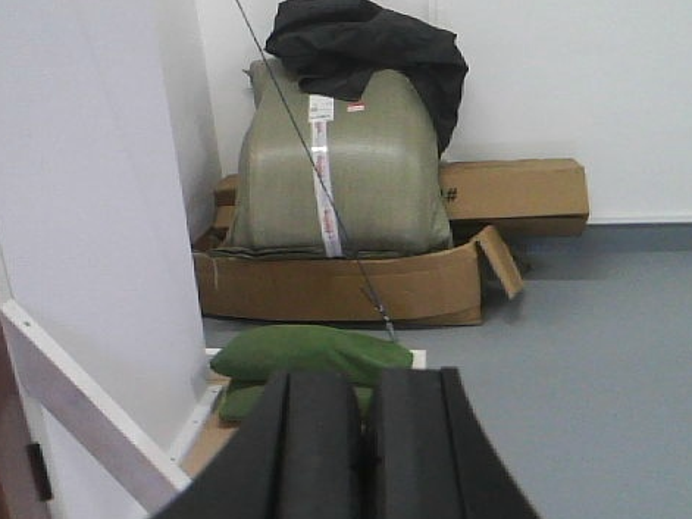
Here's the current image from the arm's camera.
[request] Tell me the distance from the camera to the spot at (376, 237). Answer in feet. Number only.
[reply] 6.6
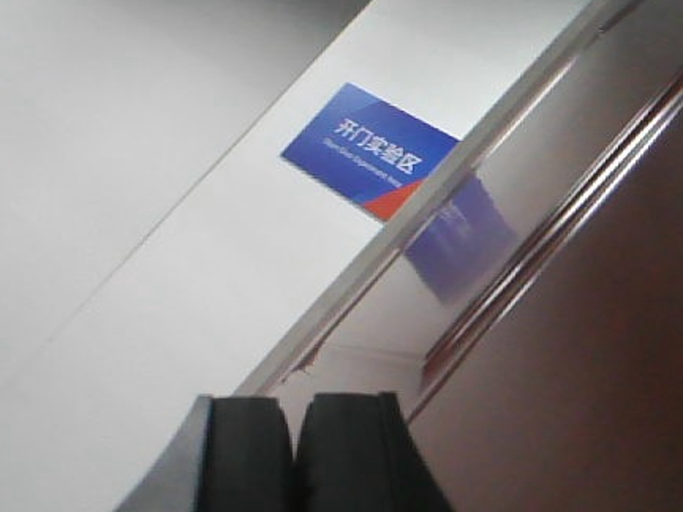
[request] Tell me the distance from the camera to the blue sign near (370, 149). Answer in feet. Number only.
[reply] 7.0
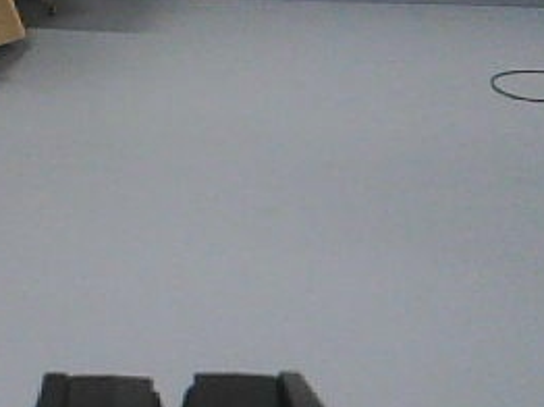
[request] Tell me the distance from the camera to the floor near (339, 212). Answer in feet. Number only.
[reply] 5.9
